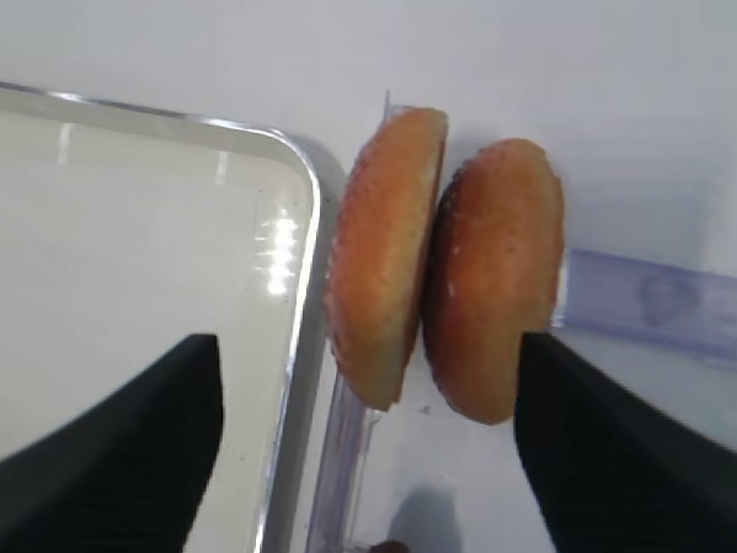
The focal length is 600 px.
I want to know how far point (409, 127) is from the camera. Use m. 0.166m
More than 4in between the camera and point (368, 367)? yes
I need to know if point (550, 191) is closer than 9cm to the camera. no
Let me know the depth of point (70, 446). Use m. 0.079m
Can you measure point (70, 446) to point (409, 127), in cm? 11.8cm
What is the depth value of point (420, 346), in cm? 26.0cm
